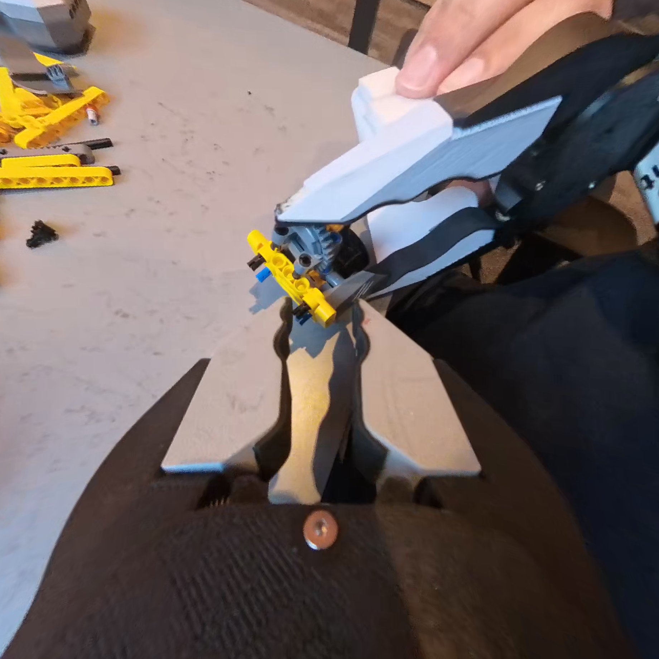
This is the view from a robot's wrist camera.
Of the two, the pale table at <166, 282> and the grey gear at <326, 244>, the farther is the pale table.
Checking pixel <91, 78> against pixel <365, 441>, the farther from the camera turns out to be pixel <91, 78>.
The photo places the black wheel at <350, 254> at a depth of 14.4 cm.
